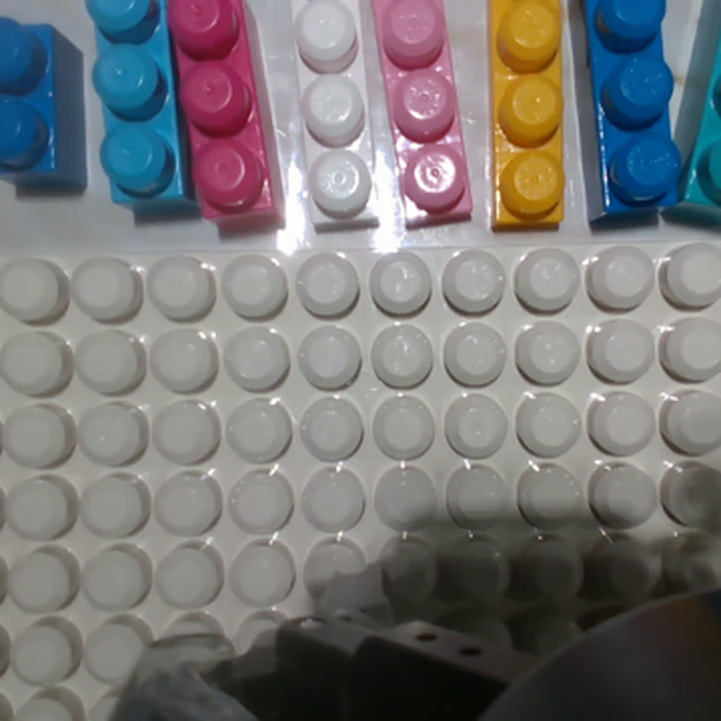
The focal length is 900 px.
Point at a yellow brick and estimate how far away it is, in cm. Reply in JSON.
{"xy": [533, 71], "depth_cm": 39.8}
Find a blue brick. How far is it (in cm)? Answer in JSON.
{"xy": [31, 113], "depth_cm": 37.7}
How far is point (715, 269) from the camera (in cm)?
38.3
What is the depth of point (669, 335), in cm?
39.3
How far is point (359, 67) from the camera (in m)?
0.404
